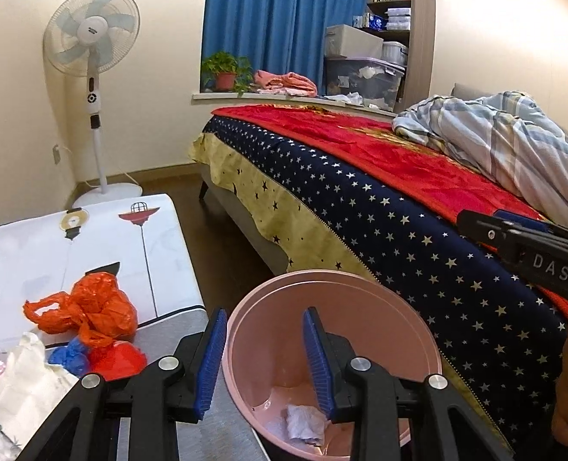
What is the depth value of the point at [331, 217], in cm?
41.7cm
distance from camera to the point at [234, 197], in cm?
80.7cm
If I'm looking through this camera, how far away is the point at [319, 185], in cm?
43.3cm
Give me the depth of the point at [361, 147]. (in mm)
450mm
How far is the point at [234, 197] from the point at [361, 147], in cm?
46.4cm
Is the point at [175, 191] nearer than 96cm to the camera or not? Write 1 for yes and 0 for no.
0
